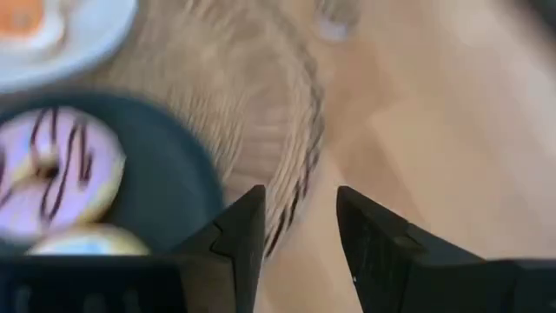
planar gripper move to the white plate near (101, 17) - left: 16.9cm; up: 8.2cm
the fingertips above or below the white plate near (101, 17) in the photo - below
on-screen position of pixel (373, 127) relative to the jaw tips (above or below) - above
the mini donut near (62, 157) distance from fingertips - 16.6cm
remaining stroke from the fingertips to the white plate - 17.8cm
